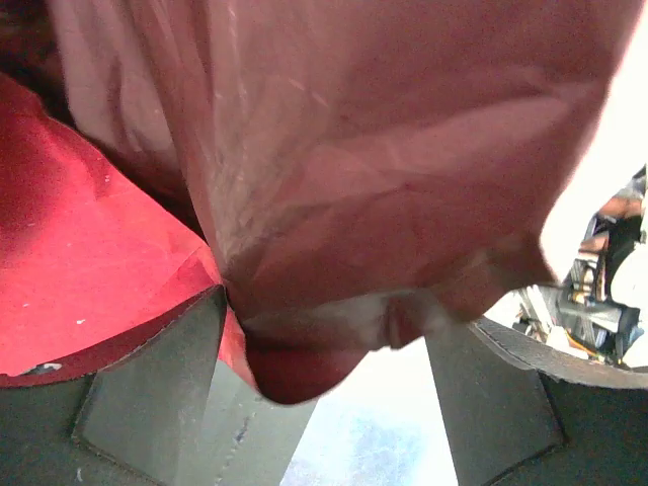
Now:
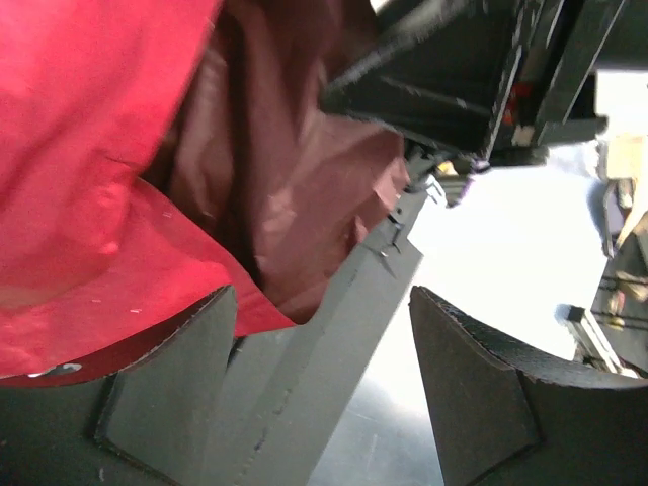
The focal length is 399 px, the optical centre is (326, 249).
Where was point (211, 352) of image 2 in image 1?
on the gripper
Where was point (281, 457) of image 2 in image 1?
[263, 444]
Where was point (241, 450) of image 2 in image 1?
[223, 441]
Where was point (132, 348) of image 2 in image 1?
on the gripper
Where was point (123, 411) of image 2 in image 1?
on the gripper
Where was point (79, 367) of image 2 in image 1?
on the gripper
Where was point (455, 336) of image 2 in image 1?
on the gripper
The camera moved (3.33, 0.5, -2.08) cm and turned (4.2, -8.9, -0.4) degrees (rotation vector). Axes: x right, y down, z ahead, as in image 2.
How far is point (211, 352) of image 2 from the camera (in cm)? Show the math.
In image 1: it moves with the camera, so can't triangulate
Depth by eye ≈ 11.5 cm
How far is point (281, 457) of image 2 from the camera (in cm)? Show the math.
In image 1: (263, 444)
Lens distortion: small
Without the rotation = (263, 444) rotated by (-4.2, 8.9, 0.4) degrees = (323, 479)
Disparity in x = 323 - 281 = 42 px
Pixels from centre = 323 - 326 = -3 px
Depth = (focal length * move right - pixels from centre * move ahead) / disparity = (399 * 3.33 - (-3) * (-2.08)) / 42 = (1328.67 - 6.24) / 42 = 1322.43 / 42 = 31.5 cm
